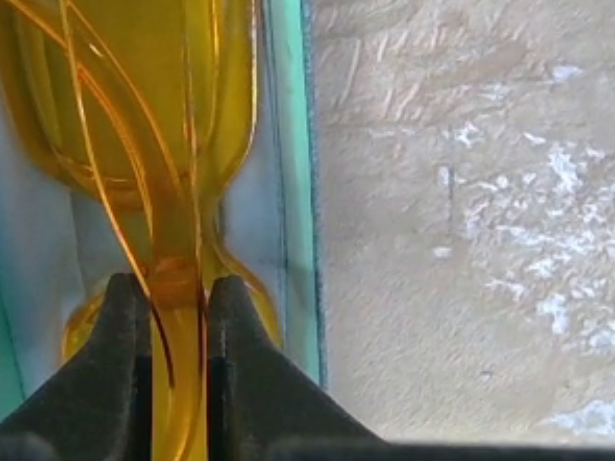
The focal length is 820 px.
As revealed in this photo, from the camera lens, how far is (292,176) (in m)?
0.157

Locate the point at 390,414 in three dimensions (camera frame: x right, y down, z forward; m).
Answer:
(0.018, 0.040, 0.185)

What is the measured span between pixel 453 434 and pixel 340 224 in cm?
5.8

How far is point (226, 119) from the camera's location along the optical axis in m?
0.147

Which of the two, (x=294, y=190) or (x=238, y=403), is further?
(x=294, y=190)

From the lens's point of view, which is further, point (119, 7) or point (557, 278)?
point (557, 278)

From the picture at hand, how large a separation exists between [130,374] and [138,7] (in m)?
0.067

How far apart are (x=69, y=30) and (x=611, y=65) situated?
98mm

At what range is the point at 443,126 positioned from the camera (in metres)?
0.159

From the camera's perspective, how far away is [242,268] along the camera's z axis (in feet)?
0.537

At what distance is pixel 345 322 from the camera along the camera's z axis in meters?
0.175

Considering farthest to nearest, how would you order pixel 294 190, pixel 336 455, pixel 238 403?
pixel 294 190, pixel 238 403, pixel 336 455

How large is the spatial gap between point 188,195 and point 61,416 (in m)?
0.066

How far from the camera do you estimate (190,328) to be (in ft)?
0.454

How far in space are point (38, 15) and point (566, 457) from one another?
120mm

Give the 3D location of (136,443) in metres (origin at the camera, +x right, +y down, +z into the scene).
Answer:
(-0.016, 0.020, 0.077)

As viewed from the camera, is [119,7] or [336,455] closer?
[336,455]

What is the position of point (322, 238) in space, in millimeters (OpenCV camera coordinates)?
(2, 2, 166)

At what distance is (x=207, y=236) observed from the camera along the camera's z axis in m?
0.152

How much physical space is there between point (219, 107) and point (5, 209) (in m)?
0.045

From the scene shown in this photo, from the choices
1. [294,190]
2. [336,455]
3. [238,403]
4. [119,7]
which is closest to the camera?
[336,455]

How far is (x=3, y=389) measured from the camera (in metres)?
0.151

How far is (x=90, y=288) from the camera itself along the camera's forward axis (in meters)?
0.163
